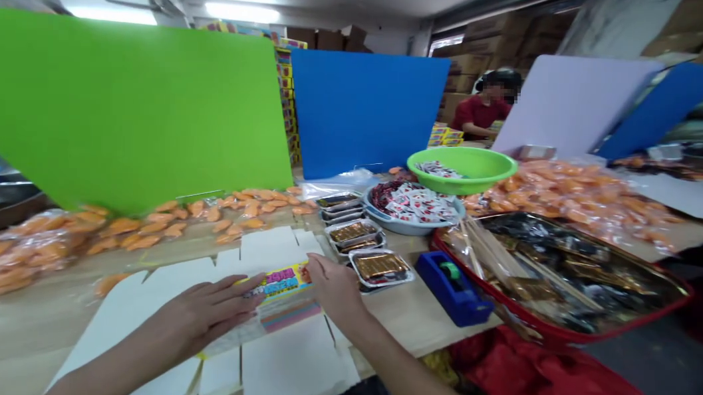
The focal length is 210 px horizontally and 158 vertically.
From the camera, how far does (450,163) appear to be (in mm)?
835

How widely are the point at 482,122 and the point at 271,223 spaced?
2.219 m

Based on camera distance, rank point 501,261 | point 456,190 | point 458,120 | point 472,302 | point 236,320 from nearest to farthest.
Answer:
point 236,320
point 472,302
point 501,261
point 456,190
point 458,120

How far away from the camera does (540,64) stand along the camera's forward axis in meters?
0.744

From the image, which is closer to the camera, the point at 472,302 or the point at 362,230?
the point at 472,302

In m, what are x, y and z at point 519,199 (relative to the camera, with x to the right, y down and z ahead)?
(0.555, 0.007, 0.741)

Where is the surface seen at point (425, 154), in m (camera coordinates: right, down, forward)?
(0.279, -0.221, 0.799)

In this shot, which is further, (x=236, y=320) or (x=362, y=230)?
(x=362, y=230)

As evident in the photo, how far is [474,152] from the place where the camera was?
80.8 centimetres

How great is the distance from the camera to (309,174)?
2.987 ft

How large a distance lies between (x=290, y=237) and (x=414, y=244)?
33.5cm

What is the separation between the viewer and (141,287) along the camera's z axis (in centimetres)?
40.5

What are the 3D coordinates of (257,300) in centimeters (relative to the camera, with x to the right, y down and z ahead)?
(-12.1, 17.3, 27.4)

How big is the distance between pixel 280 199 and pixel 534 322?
693mm

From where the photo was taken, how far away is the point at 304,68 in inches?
23.29

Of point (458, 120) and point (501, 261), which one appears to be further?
point (458, 120)

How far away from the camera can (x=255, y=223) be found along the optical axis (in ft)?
2.008

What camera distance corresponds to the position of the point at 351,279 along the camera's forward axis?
0.297 metres

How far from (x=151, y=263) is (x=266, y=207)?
0.320 meters

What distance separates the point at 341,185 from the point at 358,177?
0.095 metres

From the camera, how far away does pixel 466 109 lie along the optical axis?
168.9 cm

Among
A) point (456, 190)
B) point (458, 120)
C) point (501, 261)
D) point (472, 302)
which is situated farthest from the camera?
point (458, 120)

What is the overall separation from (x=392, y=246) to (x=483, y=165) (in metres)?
0.562
